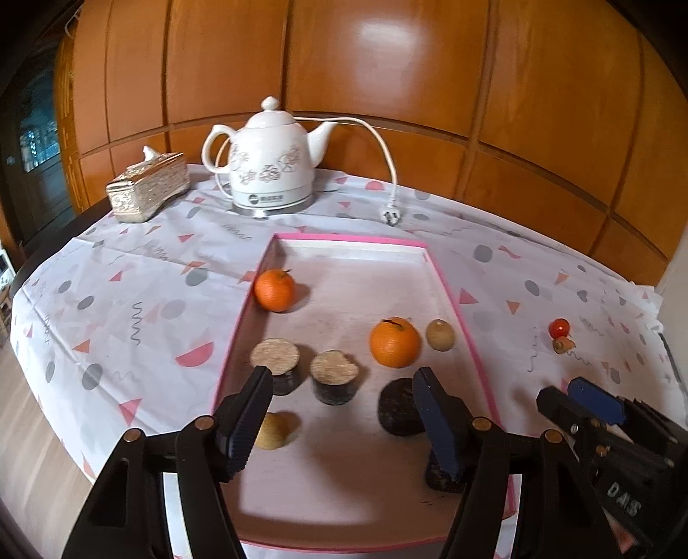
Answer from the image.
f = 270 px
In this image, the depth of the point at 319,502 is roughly 12.6 centimetres.
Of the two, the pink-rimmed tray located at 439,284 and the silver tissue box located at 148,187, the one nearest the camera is the pink-rimmed tray.
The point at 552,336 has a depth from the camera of 25.6 centimetres.
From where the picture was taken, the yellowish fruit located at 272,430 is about 14.0 centimetres away.
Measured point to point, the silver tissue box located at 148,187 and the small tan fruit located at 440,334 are 53.9 centimetres apart.
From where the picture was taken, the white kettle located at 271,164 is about 34.2 centimetres away.
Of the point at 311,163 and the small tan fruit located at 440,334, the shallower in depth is the small tan fruit located at 440,334.
